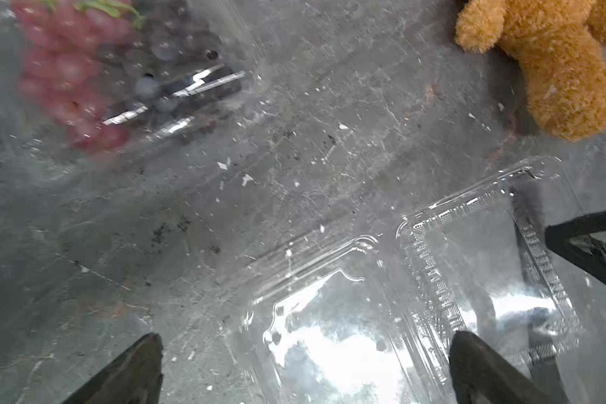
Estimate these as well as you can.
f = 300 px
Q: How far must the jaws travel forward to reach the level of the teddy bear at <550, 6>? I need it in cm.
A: Still 29.7 centimetres.
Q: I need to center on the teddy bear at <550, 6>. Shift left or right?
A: Right, that's it.
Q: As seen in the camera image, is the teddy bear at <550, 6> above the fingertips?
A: Yes.
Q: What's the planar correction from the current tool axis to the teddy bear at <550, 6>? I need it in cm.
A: Shift 25.8 centimetres to the right and 10.8 centimetres up.
